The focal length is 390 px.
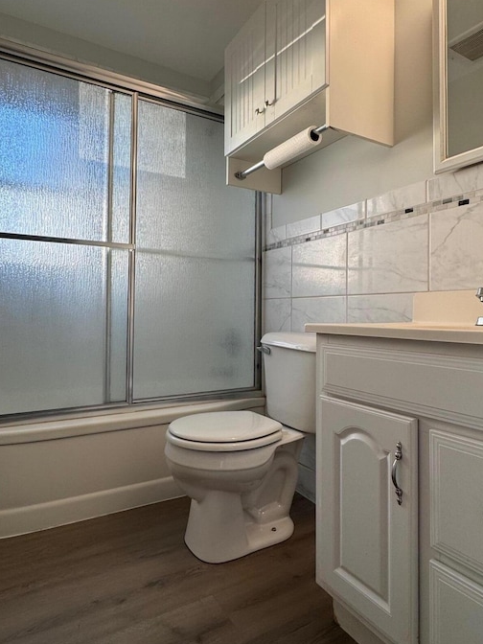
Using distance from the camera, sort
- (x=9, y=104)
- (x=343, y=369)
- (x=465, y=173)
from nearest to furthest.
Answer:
1. (x=343, y=369)
2. (x=465, y=173)
3. (x=9, y=104)

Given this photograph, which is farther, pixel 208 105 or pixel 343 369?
pixel 208 105

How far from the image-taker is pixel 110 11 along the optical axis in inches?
75.4

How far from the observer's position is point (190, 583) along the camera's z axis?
49.5 inches

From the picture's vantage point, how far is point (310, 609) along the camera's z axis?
1148 mm

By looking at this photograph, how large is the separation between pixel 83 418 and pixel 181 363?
499 mm

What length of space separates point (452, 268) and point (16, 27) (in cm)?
237

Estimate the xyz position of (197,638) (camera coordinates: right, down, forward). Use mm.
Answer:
(-112, 810, 1045)

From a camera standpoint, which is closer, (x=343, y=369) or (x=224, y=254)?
(x=343, y=369)

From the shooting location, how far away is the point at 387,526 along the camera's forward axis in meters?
0.83

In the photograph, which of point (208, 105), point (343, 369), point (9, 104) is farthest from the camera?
point (208, 105)

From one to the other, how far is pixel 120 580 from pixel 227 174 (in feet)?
5.36

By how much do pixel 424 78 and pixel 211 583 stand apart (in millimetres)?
1745

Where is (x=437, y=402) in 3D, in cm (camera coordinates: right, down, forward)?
(36, 15, 74)

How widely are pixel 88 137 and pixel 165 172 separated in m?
0.37

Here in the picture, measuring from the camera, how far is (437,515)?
74cm

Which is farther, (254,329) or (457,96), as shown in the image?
(254,329)

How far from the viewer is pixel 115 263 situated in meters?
1.79

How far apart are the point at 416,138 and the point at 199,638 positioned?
5.24 feet

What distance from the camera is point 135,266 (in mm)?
1829

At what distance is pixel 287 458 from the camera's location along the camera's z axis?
5.11 ft

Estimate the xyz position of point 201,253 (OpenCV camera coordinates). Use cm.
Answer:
(-20, -35, 201)

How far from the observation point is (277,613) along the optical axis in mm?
1132
